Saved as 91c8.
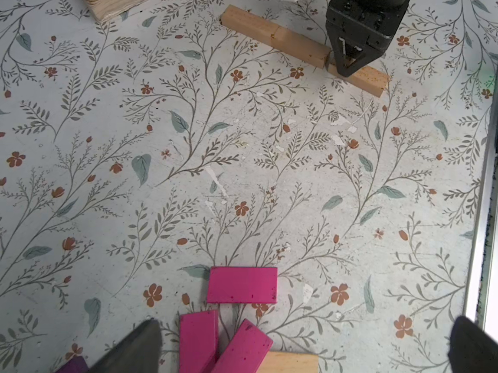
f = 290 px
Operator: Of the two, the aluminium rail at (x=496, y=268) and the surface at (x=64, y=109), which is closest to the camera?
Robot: aluminium rail at (x=496, y=268)
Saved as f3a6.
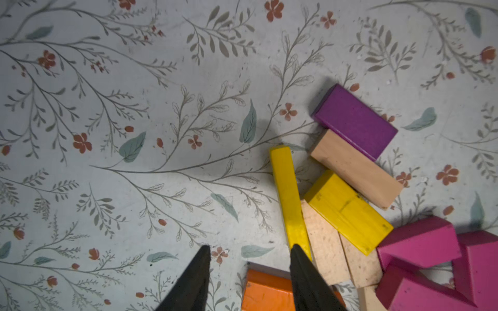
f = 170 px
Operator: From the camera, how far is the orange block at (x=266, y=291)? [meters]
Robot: 0.147
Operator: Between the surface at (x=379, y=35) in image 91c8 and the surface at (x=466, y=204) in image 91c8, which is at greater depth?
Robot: surface at (x=466, y=204) in image 91c8
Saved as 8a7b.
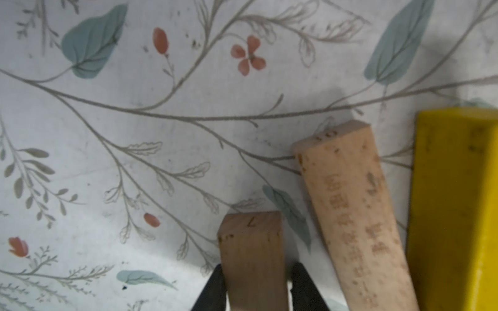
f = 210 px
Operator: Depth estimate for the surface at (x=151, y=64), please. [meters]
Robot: 0.081
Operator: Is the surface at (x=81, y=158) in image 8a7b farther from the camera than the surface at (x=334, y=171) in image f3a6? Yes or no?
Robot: No.
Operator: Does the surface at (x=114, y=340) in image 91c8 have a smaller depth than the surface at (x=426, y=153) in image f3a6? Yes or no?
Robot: No.
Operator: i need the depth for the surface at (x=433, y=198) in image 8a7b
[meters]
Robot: 0.067
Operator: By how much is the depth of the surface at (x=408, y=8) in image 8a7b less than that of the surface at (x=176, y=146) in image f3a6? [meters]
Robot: 0.096
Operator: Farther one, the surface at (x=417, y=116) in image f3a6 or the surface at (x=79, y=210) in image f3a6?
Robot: surface at (x=79, y=210) in image f3a6
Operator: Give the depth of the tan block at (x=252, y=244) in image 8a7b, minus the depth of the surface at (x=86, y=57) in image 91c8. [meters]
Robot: -0.308
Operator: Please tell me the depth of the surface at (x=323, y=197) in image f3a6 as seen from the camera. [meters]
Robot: 0.127
